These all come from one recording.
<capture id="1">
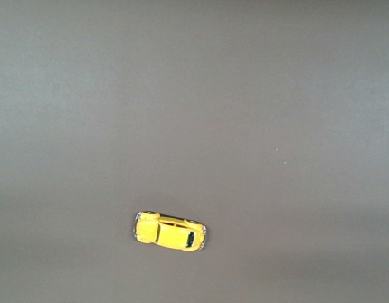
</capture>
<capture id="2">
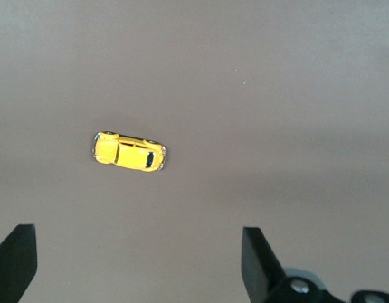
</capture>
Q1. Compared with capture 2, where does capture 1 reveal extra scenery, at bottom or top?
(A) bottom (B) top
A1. (B) top

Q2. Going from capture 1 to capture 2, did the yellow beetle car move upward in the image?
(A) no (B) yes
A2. (B) yes

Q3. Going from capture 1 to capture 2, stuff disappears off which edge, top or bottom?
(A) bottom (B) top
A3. (B) top

